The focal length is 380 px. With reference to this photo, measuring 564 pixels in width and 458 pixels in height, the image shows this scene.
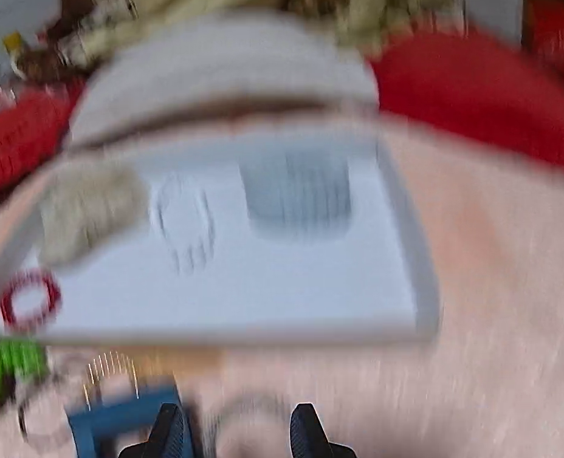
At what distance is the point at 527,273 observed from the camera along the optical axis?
9.27 inches

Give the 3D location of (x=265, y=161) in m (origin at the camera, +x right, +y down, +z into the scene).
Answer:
(-0.011, -0.052, 0.282)

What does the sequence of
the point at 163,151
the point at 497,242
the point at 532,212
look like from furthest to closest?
the point at 163,151
the point at 532,212
the point at 497,242

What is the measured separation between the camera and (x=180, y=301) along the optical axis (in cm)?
23.6

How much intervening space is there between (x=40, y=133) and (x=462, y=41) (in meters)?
0.574

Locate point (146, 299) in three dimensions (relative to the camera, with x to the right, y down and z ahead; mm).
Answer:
(-92, 46, 240)

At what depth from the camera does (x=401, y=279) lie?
0.779 ft

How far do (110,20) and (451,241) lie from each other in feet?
3.245

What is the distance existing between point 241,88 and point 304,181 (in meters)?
0.202

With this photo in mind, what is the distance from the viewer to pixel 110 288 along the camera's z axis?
0.825ft

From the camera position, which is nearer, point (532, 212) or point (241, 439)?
point (241, 439)

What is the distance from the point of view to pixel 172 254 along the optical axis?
0.272 m

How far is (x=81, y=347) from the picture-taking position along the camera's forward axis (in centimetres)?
20.1

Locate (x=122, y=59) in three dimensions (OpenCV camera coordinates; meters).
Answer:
(-0.216, -0.261, 0.475)

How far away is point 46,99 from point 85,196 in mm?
294

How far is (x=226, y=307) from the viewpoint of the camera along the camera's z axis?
0.230 meters

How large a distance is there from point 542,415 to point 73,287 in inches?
13.17

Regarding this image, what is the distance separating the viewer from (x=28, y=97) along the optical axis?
480 mm

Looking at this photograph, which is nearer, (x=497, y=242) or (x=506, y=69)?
(x=497, y=242)

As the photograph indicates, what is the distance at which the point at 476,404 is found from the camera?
0.548ft

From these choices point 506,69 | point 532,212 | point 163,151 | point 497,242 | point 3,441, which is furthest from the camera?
point 506,69

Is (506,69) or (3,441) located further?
(506,69)

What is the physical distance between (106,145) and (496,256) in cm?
46.0
